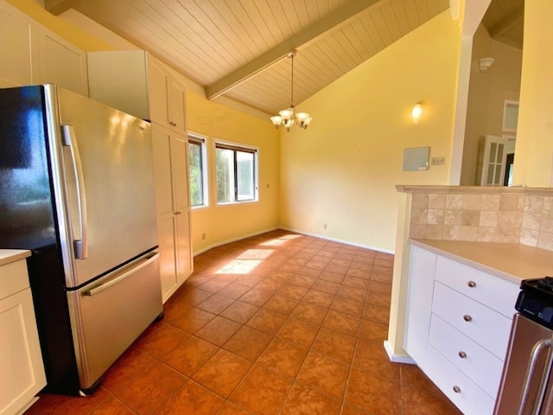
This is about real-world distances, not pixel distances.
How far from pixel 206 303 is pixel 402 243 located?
1905mm

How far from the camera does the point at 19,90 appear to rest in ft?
3.62

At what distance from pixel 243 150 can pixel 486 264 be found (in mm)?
4196

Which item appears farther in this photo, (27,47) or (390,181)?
(390,181)

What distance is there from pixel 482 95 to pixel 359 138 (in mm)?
1737

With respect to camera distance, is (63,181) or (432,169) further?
(432,169)

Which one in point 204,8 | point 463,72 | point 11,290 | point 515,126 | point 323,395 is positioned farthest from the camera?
point 515,126

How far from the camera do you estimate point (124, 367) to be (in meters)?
1.52

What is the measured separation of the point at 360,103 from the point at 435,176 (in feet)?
5.81

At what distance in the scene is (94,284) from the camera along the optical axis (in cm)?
131

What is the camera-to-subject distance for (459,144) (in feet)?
9.91

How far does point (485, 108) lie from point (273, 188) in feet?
12.9

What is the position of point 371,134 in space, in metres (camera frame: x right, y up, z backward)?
(1.64, 1.26, -3.88)

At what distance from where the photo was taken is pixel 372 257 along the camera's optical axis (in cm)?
368

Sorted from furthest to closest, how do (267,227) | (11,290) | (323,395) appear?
(267,227), (323,395), (11,290)

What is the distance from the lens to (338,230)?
14.8 ft

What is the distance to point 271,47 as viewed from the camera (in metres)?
3.10

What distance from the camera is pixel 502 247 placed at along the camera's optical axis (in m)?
1.32

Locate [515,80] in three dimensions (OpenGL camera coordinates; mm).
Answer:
(3636, 1927, -3418)

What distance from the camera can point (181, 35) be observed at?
2.49 metres

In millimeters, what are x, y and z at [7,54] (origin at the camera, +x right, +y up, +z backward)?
(-1627, 927, -1357)

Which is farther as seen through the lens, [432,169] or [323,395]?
[432,169]

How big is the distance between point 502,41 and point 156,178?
5.21 metres
